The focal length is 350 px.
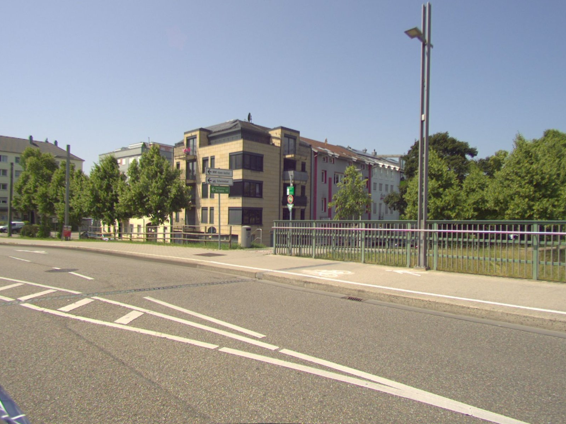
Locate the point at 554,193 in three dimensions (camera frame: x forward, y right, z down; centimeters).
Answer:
(2486, 1850, -121)

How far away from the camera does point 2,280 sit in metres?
8.40

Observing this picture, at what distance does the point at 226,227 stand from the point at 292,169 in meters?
10.0

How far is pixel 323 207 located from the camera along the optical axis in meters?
44.2

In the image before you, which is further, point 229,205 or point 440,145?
point 440,145

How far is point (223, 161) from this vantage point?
36146 mm

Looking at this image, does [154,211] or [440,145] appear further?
[440,145]

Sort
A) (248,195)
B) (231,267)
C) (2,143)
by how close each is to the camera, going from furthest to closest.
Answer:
1. (2,143)
2. (248,195)
3. (231,267)

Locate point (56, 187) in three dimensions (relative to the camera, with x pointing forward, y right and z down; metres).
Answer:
(39.18, -25.87, -2.72)

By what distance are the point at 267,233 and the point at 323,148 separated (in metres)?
17.0

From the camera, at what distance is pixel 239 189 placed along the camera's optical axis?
114 feet

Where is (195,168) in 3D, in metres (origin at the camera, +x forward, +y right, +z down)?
(39.29, -9.85, -4.73)

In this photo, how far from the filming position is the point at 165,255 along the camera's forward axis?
14.3 meters

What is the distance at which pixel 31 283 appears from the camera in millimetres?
8011

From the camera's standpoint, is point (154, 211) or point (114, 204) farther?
point (114, 204)

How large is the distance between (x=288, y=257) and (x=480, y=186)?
2882 cm

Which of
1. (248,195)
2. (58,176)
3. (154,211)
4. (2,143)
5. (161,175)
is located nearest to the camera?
(154,211)

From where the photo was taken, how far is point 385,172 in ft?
183

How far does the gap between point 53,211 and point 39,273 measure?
122 ft

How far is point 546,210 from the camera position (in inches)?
947

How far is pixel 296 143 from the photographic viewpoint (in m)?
40.1

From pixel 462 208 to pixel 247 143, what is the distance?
1976 centimetres

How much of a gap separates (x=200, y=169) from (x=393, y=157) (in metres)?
35.7
